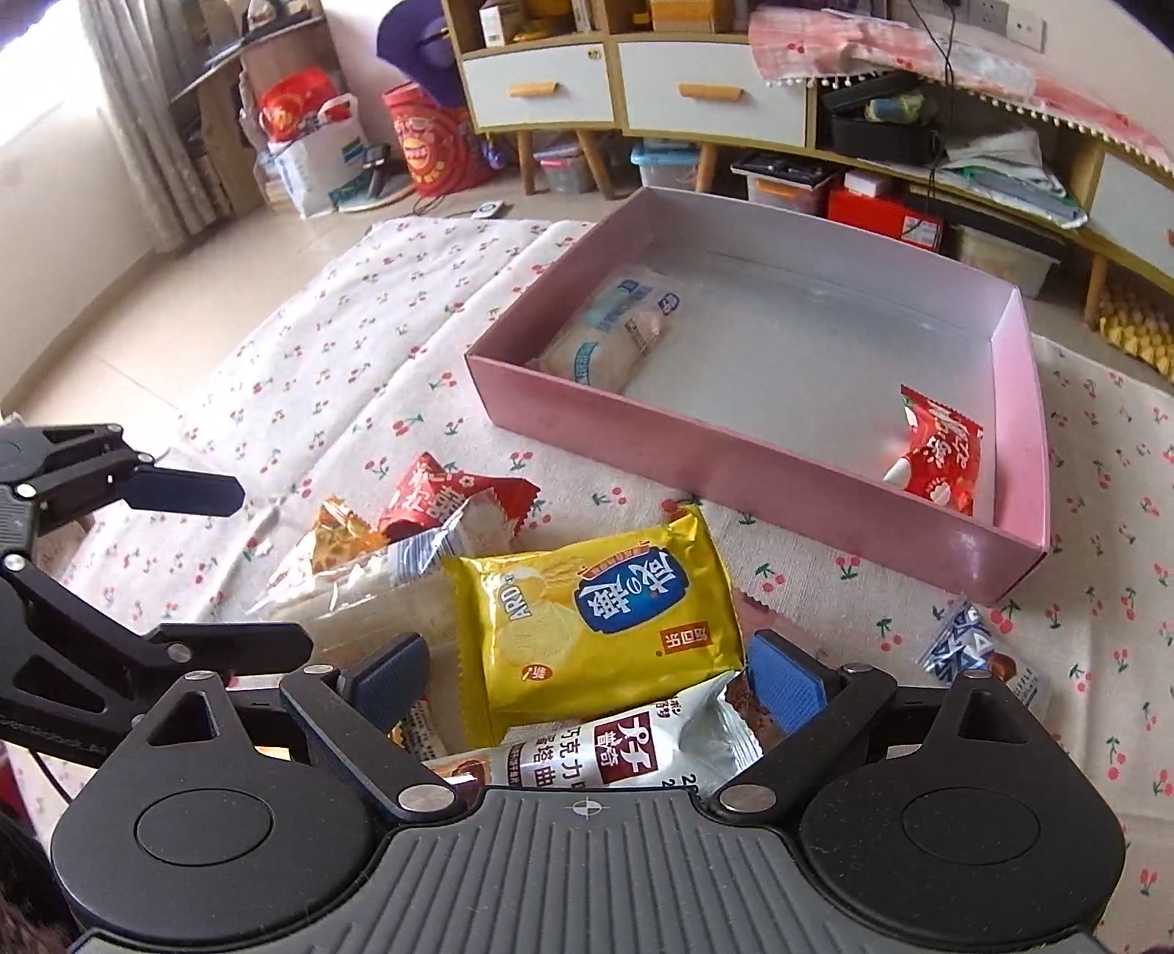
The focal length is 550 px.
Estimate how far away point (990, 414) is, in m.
0.233
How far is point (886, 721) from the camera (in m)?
0.076
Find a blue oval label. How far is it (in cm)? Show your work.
Pixel: (595, 624)
Edges: (580, 614), (680, 563)
Span in pixels = √((680 - 580)² + (614 - 563)²) = 112 px
True span ≈ 3.2 cm
Distance from the camera = focal length · true span / span in pixels = 550 · 3.2 / 112 = 15.7 cm
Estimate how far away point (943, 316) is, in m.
0.272
